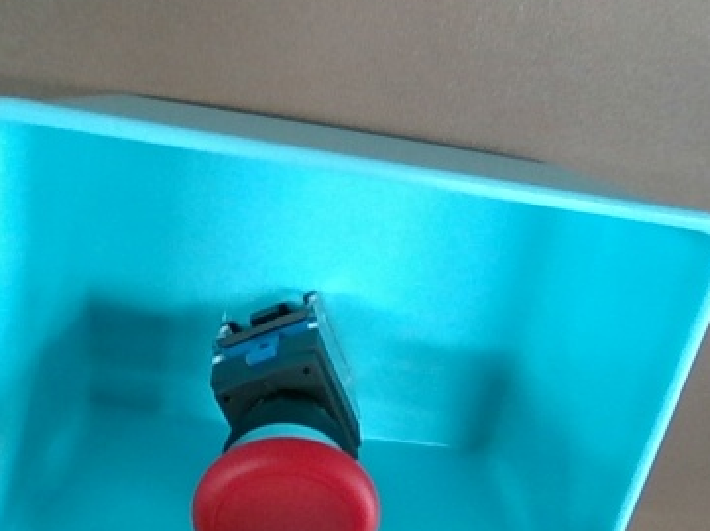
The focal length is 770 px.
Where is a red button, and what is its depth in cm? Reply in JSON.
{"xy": [286, 512], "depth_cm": 15.6}
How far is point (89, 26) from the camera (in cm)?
18.9
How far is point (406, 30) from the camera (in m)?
0.192
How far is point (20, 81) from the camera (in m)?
0.194
